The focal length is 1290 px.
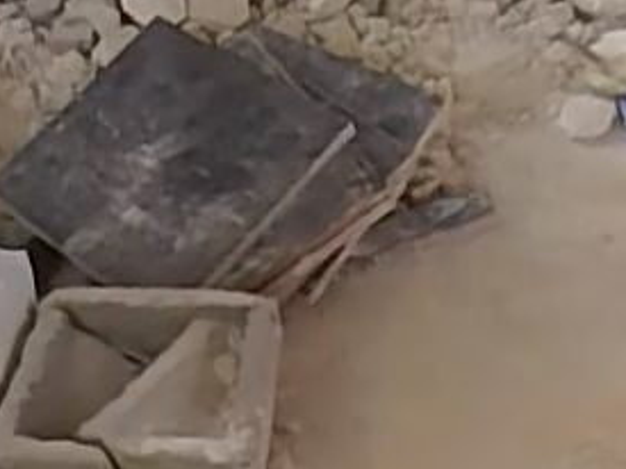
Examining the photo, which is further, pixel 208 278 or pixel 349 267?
pixel 349 267

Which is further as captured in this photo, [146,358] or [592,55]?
[592,55]

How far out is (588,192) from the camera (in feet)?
4.35

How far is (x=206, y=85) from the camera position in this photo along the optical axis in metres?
1.17

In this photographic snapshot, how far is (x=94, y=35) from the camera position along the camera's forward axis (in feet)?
4.70

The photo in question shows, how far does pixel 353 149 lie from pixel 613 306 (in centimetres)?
27.4

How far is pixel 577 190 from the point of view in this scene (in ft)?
4.34

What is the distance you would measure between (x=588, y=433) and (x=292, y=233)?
0.29m

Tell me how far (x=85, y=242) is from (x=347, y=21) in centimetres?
51.1

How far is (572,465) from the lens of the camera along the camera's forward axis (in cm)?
101.1

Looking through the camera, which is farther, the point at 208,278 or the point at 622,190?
the point at 622,190

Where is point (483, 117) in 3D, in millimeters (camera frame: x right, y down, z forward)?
(189, -130, 1440)

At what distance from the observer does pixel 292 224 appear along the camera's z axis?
109.1cm

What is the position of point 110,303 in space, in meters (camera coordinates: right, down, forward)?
(-0.158, 0.054, 1.000)

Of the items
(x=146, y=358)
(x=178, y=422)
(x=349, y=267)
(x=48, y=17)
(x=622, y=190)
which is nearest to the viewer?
(x=178, y=422)

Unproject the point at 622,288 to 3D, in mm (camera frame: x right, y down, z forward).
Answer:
(283, 49, 1199)

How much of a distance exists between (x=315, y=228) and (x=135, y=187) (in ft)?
0.54

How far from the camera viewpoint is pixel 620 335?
1146mm

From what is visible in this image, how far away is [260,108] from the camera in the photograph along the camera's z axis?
1.20m

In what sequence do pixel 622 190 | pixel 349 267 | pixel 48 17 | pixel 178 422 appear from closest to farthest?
pixel 178 422 → pixel 349 267 → pixel 622 190 → pixel 48 17

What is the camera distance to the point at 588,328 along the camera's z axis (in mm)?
1144

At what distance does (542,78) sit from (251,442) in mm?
736

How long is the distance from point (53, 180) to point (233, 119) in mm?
174
